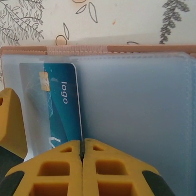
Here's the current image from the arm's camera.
- Which is closer to the gripper's jaws: the blue credit card at (56,103), or the card holder at (143,49)? Answer in a sentence.
- The blue credit card, it's closer.
